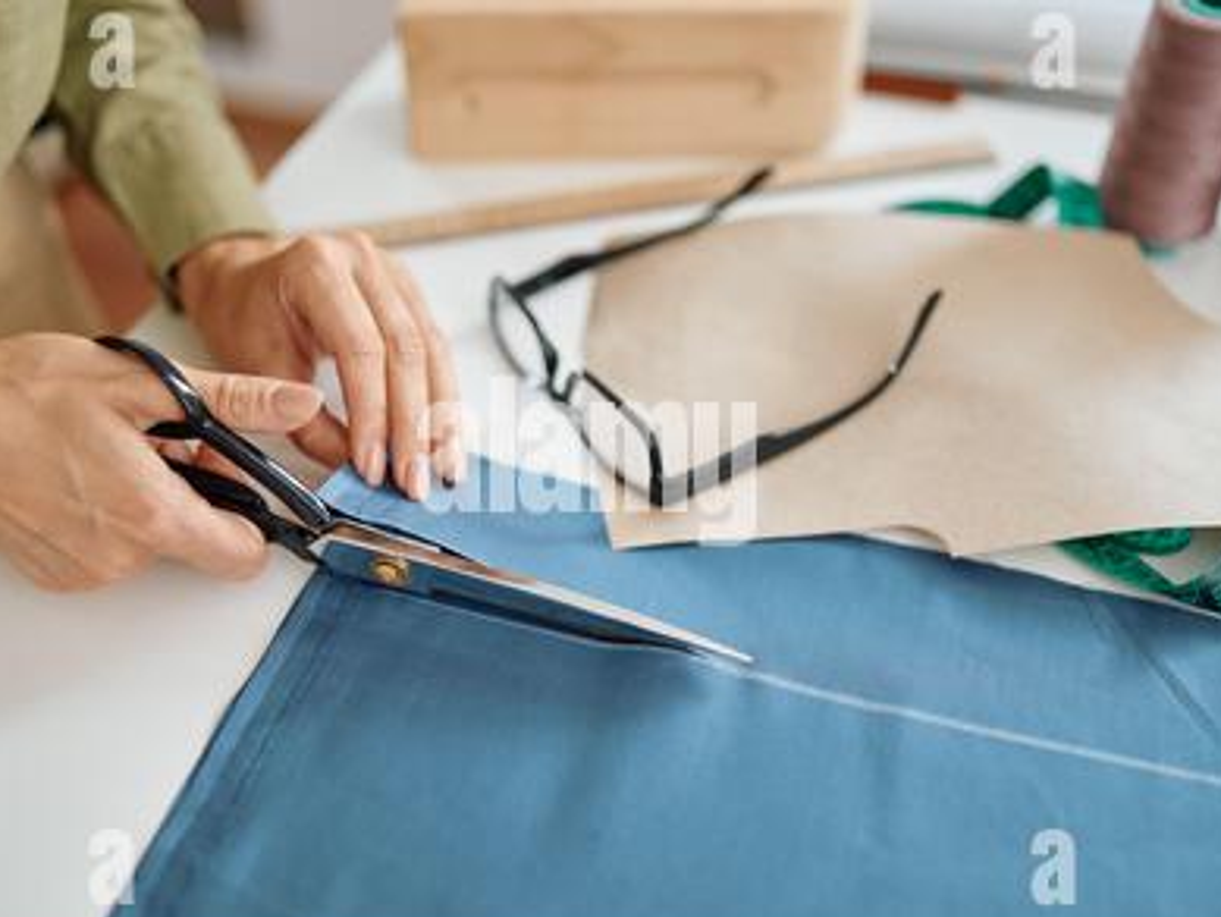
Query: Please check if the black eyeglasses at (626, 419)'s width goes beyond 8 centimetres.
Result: yes
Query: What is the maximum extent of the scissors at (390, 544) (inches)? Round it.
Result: about 9 inches
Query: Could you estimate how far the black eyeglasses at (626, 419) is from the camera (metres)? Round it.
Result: about 0.61 metres
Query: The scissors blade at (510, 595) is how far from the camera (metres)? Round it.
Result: about 0.54 metres
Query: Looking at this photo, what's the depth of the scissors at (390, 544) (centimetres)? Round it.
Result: about 54 centimetres
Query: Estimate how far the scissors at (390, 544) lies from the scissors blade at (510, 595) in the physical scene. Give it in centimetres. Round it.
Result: about 4 centimetres
